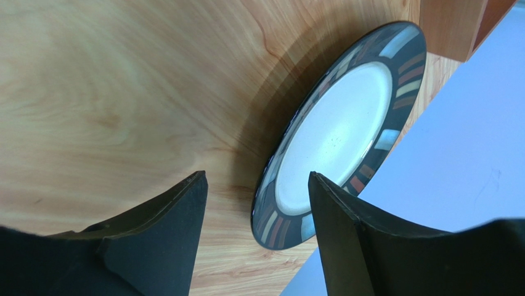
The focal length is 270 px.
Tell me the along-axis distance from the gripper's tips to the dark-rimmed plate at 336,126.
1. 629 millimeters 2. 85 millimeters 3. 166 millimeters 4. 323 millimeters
2
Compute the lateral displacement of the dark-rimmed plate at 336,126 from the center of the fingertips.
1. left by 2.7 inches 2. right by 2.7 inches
2
